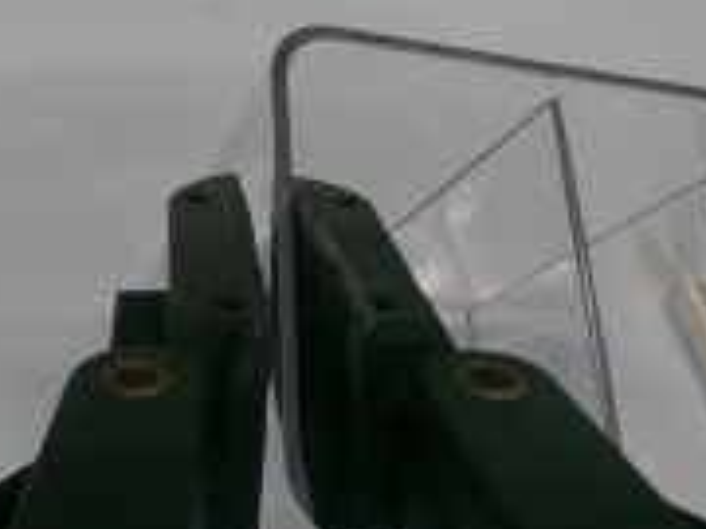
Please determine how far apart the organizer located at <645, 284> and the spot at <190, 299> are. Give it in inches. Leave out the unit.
8.2
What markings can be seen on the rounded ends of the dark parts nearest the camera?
Brass-coloured rings around holes
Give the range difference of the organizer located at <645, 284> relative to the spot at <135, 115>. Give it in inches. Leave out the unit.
2.5
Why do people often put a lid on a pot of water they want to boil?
A lid keeps heat in, so the water boils sooner.
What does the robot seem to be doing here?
Gripping a container's wall
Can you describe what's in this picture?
Two dark gripper fingers sit on either side of the wall of a clear plastic container with dividers, on a pale surface.
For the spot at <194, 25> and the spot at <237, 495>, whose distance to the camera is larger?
spot at <194, 25>
